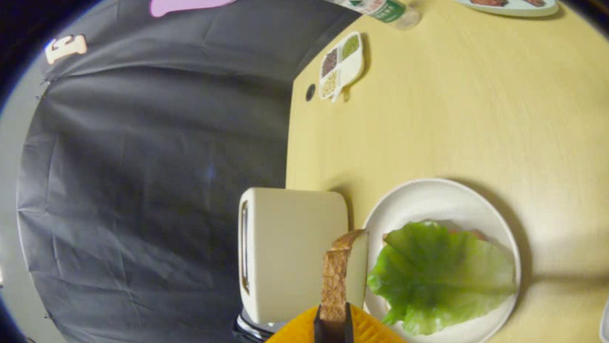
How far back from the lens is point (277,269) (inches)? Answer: 11.3in
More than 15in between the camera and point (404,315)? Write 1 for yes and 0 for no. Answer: 0
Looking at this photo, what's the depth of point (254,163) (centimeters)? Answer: 86.1cm
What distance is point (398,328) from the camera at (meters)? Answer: 0.205m
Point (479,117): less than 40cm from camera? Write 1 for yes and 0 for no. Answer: 1
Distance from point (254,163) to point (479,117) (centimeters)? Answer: 75.5cm
